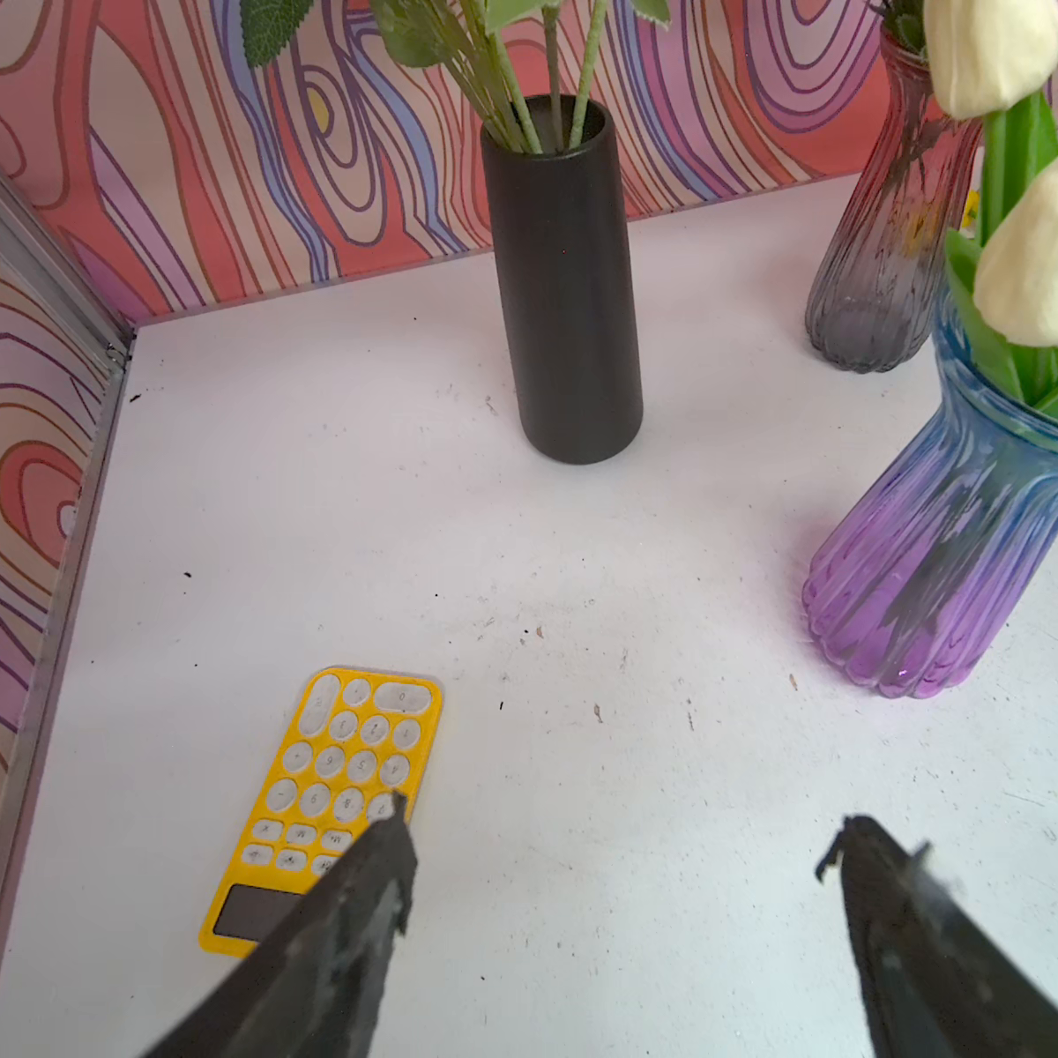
Q1. From the camera's view, which side of the yellow calculator should I push, left or right, to slide it toward the black vase?
A1. Left.

Q2. To widen the gap between the black vase and the yellow calculator, which way in the picture should the black vase be slid, right or left?
A2. Right.

